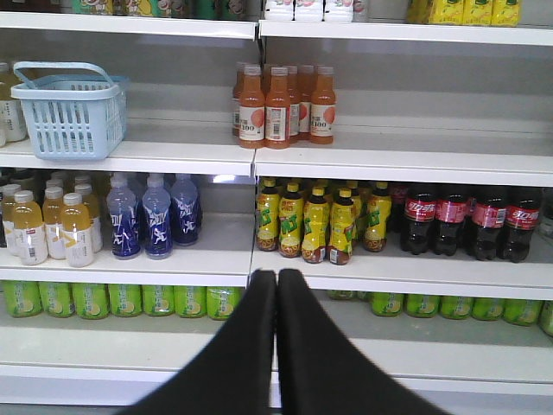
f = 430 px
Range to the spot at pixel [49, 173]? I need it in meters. 1.173 meters
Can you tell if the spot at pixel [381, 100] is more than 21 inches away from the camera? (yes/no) yes
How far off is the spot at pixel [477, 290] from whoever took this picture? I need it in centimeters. 107.5 centimeters
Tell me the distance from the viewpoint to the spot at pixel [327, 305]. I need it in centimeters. 136.8 centimeters
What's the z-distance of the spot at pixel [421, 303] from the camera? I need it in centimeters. 129.7 centimeters
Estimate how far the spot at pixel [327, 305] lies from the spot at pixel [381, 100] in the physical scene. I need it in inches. 25.9 inches
